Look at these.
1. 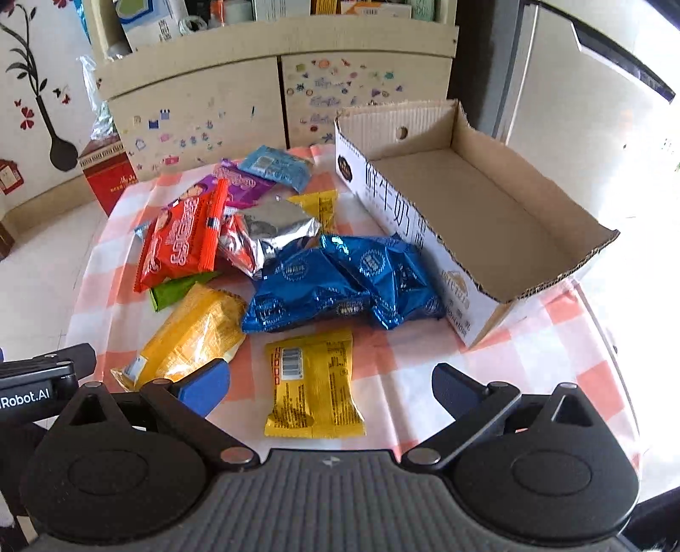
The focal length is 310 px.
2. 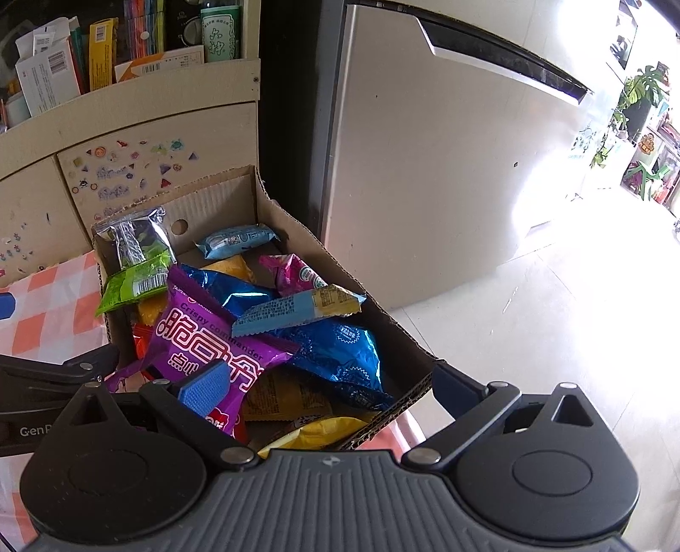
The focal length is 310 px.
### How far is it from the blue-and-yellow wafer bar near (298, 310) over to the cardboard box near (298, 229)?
14.5 centimeters

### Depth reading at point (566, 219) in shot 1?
27.4 centimeters

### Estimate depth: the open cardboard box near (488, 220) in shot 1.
32.1 centimeters

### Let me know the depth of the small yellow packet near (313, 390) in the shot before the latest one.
21.0 centimeters

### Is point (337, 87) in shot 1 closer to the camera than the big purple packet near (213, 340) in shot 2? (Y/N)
N

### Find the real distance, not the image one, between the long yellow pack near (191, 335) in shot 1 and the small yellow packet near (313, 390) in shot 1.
9.4 centimeters

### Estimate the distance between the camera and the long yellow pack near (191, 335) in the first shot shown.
20.5 centimeters

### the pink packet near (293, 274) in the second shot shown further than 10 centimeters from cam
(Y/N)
Y

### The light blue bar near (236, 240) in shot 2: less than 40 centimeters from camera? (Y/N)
Y

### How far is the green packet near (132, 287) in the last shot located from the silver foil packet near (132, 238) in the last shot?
6.8 centimeters

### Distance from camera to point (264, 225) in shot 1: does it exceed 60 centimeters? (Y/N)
N

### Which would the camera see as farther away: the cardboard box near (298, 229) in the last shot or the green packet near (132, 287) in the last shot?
the cardboard box

